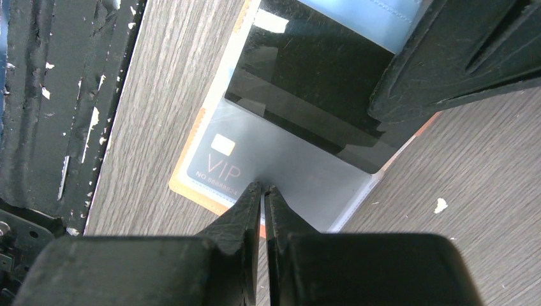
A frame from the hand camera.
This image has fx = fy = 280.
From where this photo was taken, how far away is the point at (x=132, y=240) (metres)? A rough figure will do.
0.03 m.
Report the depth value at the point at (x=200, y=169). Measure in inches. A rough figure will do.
6 in.
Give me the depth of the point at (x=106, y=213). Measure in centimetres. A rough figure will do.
19 cm.
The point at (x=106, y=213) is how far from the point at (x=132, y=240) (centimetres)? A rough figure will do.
18 cm.
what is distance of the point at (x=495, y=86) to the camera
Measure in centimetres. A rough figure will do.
9 cm.
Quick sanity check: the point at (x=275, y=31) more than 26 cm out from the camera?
No.
